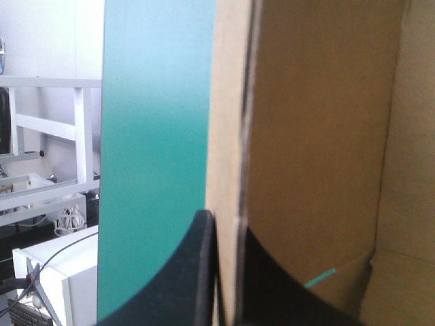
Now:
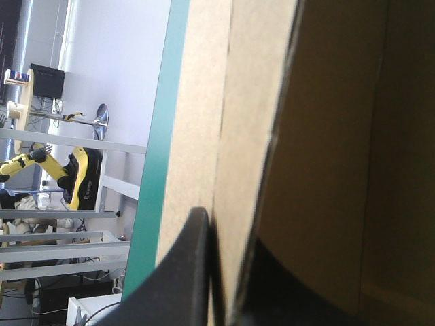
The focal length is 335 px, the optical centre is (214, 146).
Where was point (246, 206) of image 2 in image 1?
moved
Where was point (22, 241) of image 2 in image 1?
out of view
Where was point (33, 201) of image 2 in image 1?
out of view
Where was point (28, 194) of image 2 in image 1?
out of view
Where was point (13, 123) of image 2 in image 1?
out of view
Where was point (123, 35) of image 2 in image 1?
out of view
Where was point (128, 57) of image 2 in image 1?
out of view
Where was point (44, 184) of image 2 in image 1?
out of view
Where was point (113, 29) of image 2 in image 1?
out of view
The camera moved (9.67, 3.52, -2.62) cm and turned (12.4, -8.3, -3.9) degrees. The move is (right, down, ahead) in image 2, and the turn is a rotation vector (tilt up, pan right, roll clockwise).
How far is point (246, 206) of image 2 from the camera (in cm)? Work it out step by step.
Match in image 1: it moved, so can't triangulate
Estimated depth ≈ 7.5 cm
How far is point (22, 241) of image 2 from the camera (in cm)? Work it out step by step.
Match in image 1: out of view, so can't triangulate
Estimated depth ≈ 177.0 cm
